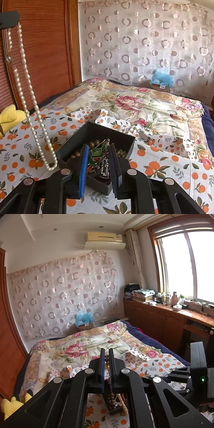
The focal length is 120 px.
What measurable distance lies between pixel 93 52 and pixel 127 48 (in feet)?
2.075

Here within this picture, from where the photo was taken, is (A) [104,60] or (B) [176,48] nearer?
(B) [176,48]

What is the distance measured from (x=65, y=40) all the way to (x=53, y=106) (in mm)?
748

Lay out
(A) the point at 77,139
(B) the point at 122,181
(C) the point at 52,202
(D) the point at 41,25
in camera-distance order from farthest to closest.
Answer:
(D) the point at 41,25
(A) the point at 77,139
(B) the point at 122,181
(C) the point at 52,202

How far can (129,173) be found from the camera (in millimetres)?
74

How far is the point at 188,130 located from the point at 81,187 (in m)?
0.965

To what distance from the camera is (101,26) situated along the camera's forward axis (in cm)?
180.3

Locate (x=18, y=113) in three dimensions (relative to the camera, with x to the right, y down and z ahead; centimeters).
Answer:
(-53.7, 2.5, 60.6)

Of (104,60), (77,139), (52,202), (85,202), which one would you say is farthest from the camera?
(104,60)

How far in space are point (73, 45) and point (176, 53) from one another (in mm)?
1729

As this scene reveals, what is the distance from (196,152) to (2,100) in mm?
1400

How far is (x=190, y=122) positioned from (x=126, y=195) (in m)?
1.063

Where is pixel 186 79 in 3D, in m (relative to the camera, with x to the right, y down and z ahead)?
(1.271, -0.459, 1.638)

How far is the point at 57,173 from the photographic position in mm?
69

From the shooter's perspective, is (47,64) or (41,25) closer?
(41,25)

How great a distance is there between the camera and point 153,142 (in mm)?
641

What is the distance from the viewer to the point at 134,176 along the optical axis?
71 millimetres

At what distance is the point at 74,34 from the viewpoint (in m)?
1.861

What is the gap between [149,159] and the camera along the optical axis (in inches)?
10.54

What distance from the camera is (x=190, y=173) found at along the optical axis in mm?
216

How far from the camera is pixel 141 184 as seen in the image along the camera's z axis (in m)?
0.063

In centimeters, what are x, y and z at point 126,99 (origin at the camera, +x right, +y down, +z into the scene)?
(18.5, -7.6, 117.8)
